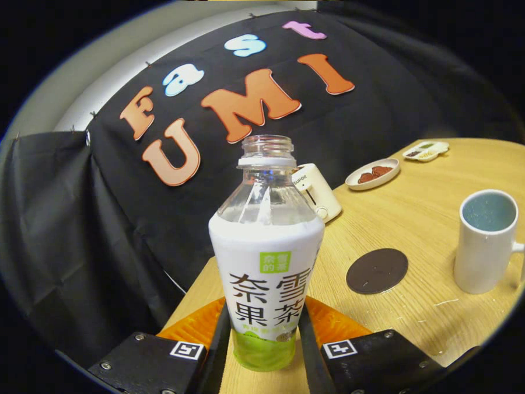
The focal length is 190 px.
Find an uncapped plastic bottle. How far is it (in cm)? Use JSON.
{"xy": [264, 256], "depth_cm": 7.8}
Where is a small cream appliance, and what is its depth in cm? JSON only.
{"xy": [319, 192], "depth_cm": 40.5}
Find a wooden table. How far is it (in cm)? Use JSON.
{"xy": [412, 215], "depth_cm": 24.2}
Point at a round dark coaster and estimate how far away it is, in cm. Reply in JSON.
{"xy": [376, 270], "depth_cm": 19.7}
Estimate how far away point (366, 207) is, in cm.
36.0
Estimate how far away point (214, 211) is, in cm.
78.4
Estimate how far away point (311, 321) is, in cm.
9.9
